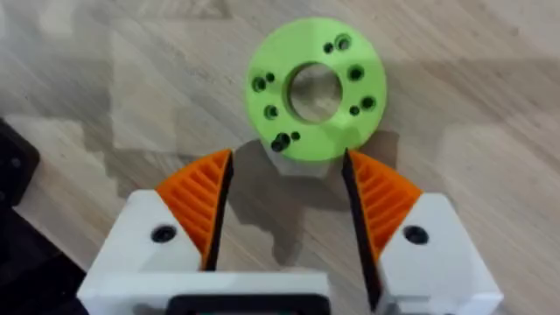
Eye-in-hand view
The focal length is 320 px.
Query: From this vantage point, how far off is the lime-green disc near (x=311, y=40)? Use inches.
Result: approximately 7.5 inches
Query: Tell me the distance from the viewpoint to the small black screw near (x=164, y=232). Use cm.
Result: approximately 13.6 centimetres
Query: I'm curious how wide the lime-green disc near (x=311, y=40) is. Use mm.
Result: approximately 86 millimetres
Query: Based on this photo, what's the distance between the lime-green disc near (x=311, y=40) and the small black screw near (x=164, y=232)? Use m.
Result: approximately 0.134 metres
